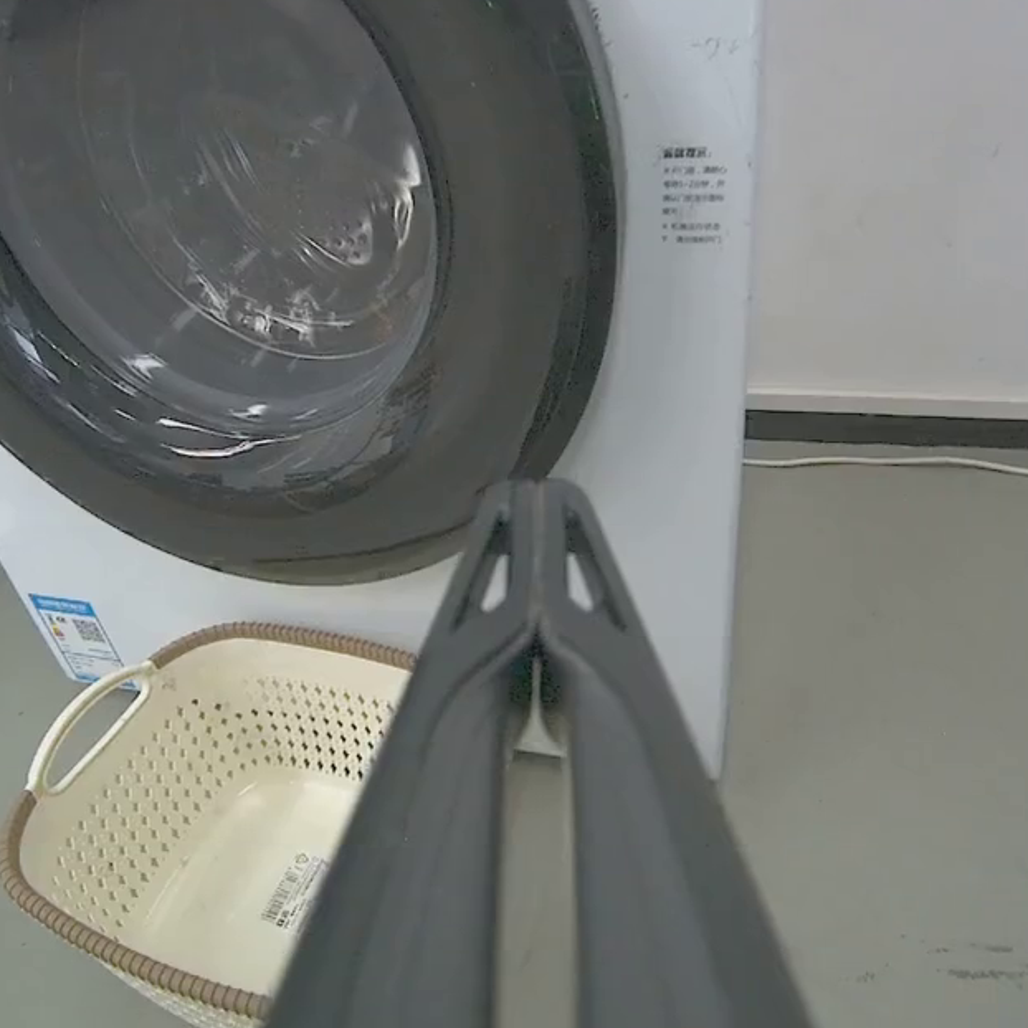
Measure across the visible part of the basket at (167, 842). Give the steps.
Physical size ≈ 25.0 cm
Edges: (113, 972), (260, 625)
Size in pixels = √((260 − 113)² + (972 − 625)²) = 377 px
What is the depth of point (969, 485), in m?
0.94
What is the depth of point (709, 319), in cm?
41.4
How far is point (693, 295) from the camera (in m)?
0.41
